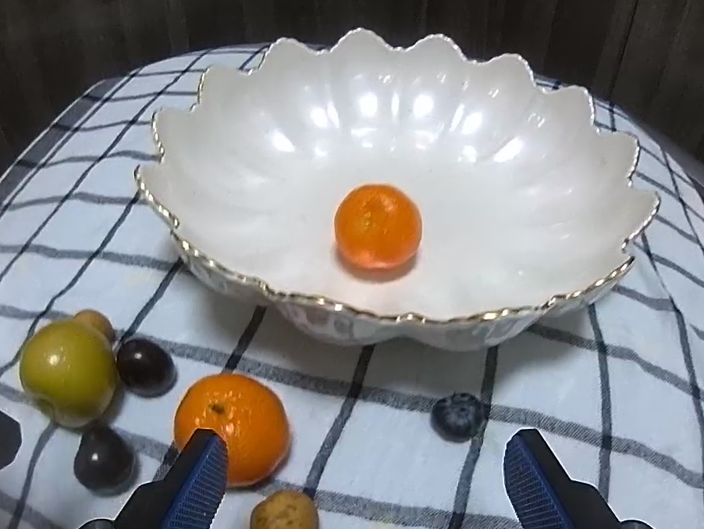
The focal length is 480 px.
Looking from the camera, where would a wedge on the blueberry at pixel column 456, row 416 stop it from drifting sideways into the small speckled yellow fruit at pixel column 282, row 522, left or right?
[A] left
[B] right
A

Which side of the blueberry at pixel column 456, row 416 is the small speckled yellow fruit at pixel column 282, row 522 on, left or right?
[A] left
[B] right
A

